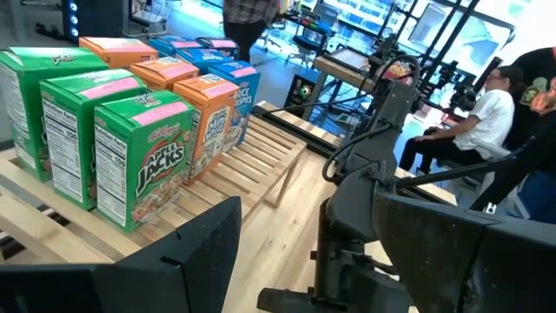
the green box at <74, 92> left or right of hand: Left
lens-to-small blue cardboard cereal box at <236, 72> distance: 36.2 centimetres
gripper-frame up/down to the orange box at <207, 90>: Up 2.2 centimetres
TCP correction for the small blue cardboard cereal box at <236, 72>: Left 6.8 centimetres, up 3.7 centimetres
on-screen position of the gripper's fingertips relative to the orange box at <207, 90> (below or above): Below
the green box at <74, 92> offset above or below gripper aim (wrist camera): Up 3.0 centimetres
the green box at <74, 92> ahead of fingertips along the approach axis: 12.6 centimetres
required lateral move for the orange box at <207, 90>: Left
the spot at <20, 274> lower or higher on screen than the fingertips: Lower
